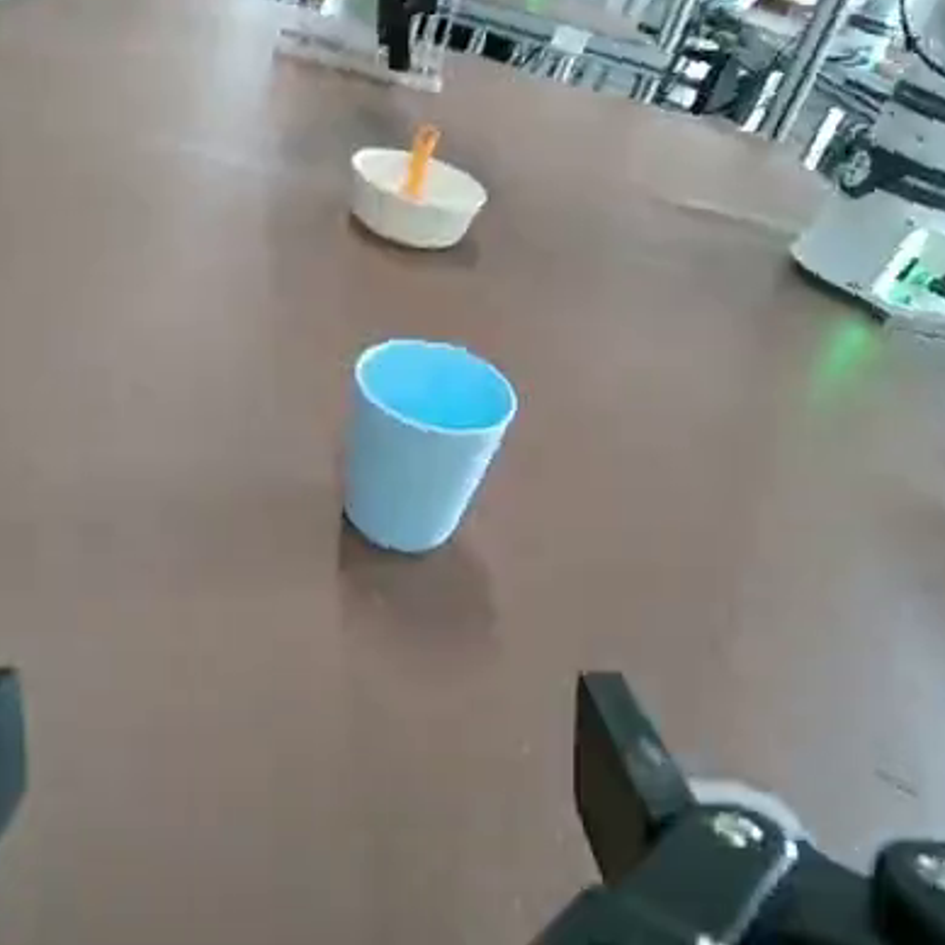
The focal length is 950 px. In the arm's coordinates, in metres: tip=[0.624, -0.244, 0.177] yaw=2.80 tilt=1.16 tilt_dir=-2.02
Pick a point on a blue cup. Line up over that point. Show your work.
Blue cup: at (423, 479)
Spot straight below the gripper: below the picture
Offset right in the picture ≈ 0.070 m
Offset up in the picture ≈ 0.241 m
Picture right, in the arm's axes = (cos(yaw), sin(yaw)) = (cos(2.80), sin(2.80)) = (-0.942, 0.335)
Picture up, in the arm's axes = (-sin(yaw), cos(yaw)) = (-0.335, -0.942)
Move = offset right · picture right + offset up · picture up = 0.070 · (-0.942, 0.335) + 0.241 · (-0.335, -0.942) = (-0.147, -0.204) m
Goal = tip + move = (0.624, -0.244) + (-0.147, -0.204) = (0.477, -0.448) m
Length of the move = √((-0.147)² + (-0.204)²) = 0.251 m
Already lined up (within 0.02 m)? 0.251 ≥ 0.02, so no
